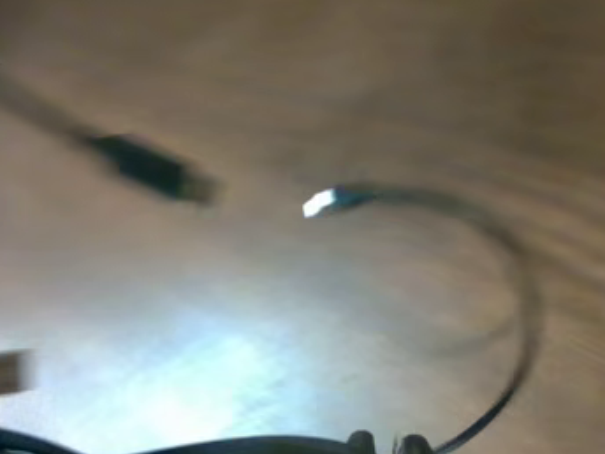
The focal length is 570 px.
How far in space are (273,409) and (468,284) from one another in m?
0.127

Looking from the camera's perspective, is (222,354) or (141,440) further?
(141,440)

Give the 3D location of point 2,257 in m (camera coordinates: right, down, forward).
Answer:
(-0.244, 0.027, 0.517)

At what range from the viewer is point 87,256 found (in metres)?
0.432

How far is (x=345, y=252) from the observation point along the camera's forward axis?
0.277 meters

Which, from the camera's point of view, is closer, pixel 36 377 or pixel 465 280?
pixel 465 280

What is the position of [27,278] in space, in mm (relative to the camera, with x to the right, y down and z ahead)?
(-211, 42, 484)

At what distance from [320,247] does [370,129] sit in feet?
0.206

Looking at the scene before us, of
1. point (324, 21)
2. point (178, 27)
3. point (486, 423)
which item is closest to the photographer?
point (486, 423)

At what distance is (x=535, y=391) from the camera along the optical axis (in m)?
0.207

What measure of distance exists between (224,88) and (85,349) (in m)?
0.206

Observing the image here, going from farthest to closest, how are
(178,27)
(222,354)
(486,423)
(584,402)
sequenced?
1. (178,27)
2. (222,354)
3. (486,423)
4. (584,402)

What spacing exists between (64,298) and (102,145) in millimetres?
115

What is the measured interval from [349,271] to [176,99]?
0.180 m

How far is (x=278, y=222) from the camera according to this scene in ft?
1.016

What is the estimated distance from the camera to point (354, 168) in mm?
280

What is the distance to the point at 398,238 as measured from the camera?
0.258 meters

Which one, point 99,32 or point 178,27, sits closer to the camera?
point 178,27

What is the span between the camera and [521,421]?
20.9 centimetres

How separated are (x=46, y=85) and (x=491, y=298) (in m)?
0.418

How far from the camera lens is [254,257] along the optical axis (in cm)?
31.9

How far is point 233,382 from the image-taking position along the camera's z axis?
0.318m

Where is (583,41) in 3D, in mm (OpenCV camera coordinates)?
(110, -73, 212)
